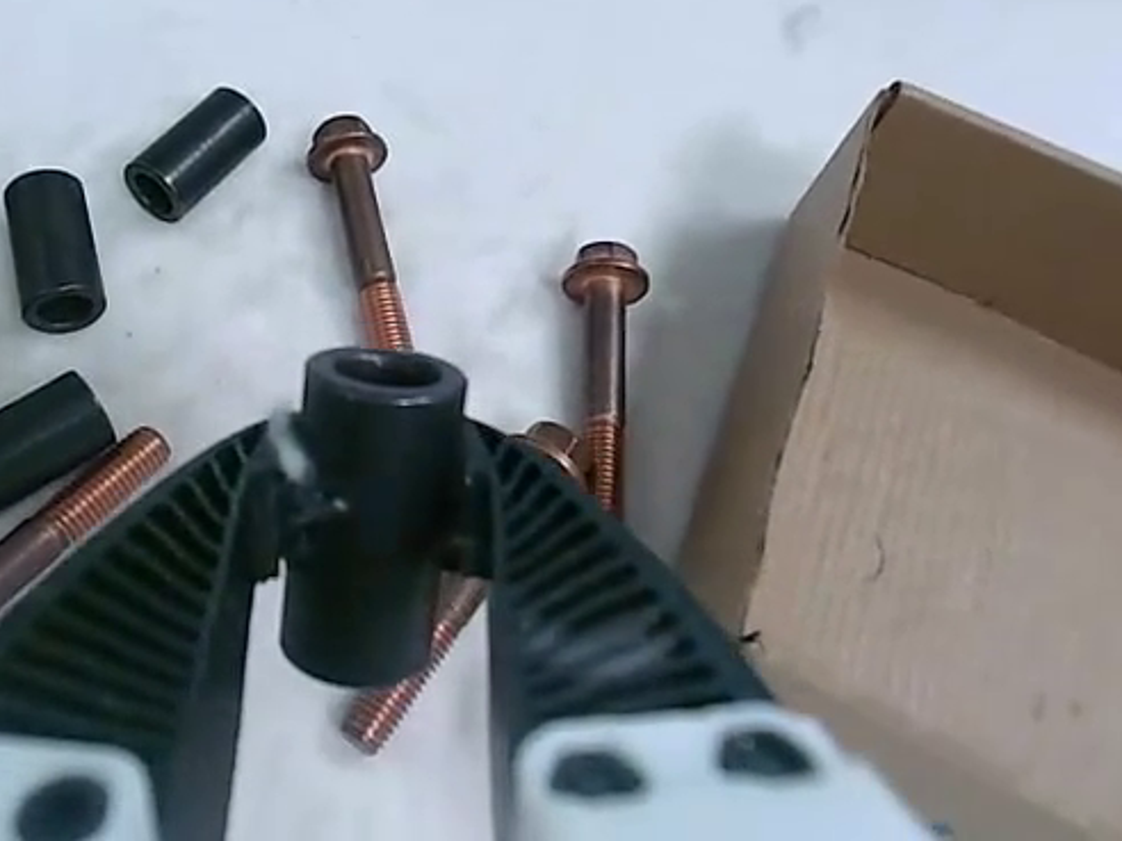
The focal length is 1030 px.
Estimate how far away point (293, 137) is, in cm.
27.9
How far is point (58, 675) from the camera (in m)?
0.09
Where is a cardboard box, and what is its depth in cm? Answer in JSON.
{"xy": [945, 502], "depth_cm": 24.3}
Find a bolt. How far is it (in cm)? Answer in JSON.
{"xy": [603, 374], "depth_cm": 24.0}
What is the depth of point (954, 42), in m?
0.35
